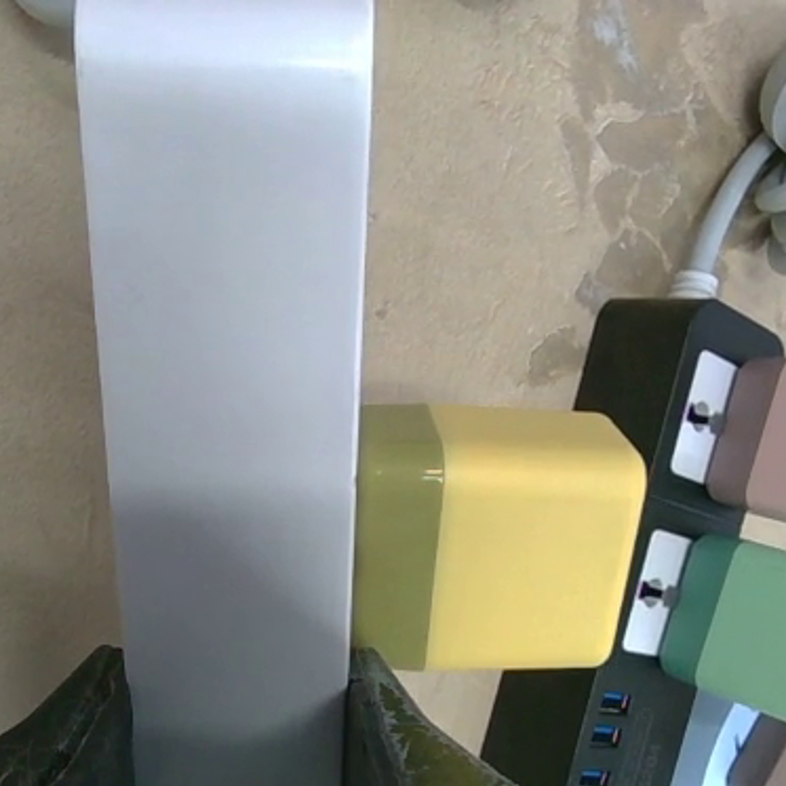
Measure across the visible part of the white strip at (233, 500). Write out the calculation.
Real span ~ 2.9 cm
Opposite edges: (112, 500), (352, 500)
Span in the image = 352 - 112 = 240 px
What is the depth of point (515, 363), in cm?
24.7
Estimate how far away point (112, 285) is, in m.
0.098
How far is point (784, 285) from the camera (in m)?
0.309
